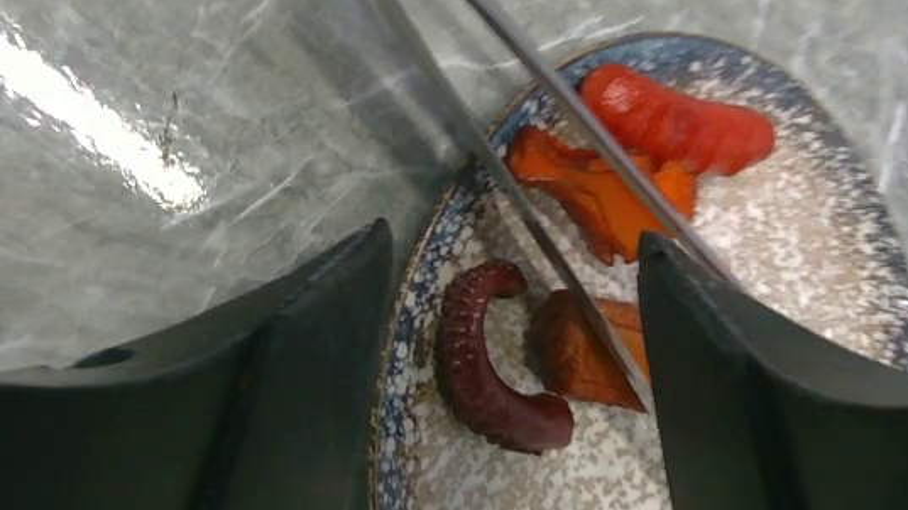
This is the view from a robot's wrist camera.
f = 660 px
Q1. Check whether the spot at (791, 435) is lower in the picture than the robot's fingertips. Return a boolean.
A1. true

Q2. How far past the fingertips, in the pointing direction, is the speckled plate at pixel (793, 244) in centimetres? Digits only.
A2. 8.0

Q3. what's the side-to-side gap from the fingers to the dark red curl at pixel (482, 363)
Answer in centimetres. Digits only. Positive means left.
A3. 0.9

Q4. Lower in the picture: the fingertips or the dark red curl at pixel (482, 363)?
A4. the dark red curl at pixel (482, 363)

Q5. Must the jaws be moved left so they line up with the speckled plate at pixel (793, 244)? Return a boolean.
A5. false

